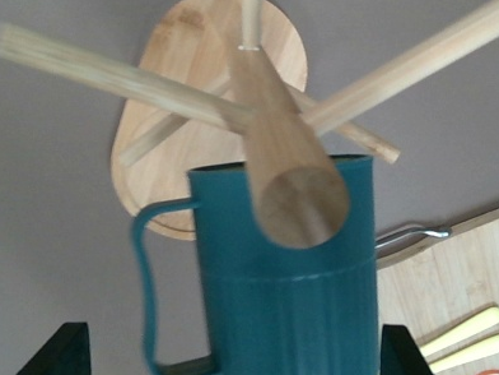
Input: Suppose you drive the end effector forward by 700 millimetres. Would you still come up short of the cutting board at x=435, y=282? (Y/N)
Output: N.
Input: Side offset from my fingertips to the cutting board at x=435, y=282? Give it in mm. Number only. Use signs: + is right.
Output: 177
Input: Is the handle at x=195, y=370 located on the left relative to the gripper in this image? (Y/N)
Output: Y.
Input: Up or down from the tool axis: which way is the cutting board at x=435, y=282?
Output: down
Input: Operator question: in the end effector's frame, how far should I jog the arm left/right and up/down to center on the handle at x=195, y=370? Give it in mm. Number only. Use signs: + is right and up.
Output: (-18, -22)
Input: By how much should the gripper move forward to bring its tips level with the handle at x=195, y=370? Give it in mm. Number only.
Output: 31
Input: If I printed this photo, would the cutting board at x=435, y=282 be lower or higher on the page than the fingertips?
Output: Higher.
